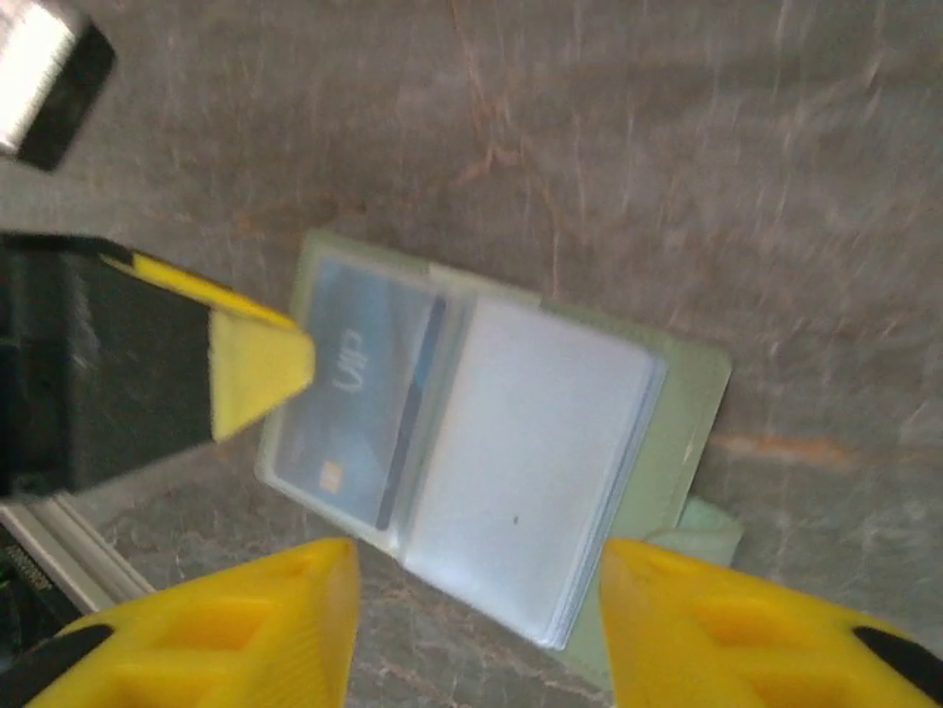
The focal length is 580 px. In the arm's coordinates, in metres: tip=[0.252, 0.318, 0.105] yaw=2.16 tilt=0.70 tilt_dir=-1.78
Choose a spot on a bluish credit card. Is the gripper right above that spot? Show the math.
Bluish credit card: at (352, 391)
Where the gripper would land: (626, 479)
Offset right in the image ≈ -0.096 m
Offset up in the image ≈ 0.023 m
Image right, in the arm's axes = (cos(yaw), sin(yaw)) = (cos(2.16), sin(2.16)) = (-0.556, 0.831)
Image up, in the arm's axes = (-sin(yaw), cos(yaw)) = (-0.831, -0.556)
Move = offset right · image right + offset up · image up = -0.096 · (-0.556, 0.831) + 0.023 · (-0.831, -0.556) = (0.034, -0.093) m
Target = tip + move = (0.252, 0.318) + (0.034, -0.093) = (0.286, 0.225) m
Length of the move = √(0.034² + (-0.093)²) = 0.099 m
Lined up (within 0.02 m)? 0.099 ≥ 0.02, so no
